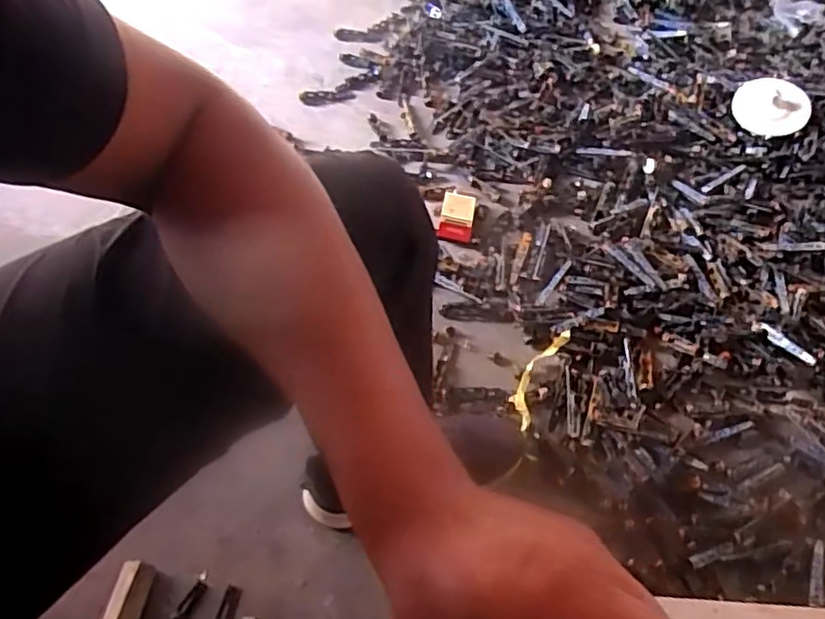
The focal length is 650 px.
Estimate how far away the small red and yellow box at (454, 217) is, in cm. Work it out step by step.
Endpoints: (462, 193), (452, 242)
Actual size ≈ 8.7 cm
Size in the image = √((462 - 452)² + (242 - 193)²) = 50 px
Distance = focal length · actual size / size in the image = 650 · 8.7 / 50 = 113.1 cm
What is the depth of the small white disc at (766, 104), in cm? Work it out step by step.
Endpoints: (731, 108), (812, 108)
Actual size ≈ 16.4 cm
Size in the image = 812 - 731 = 81 px
Distance = focal length · actual size / size in the image = 650 · 16.4 / 81 = 131.6 cm
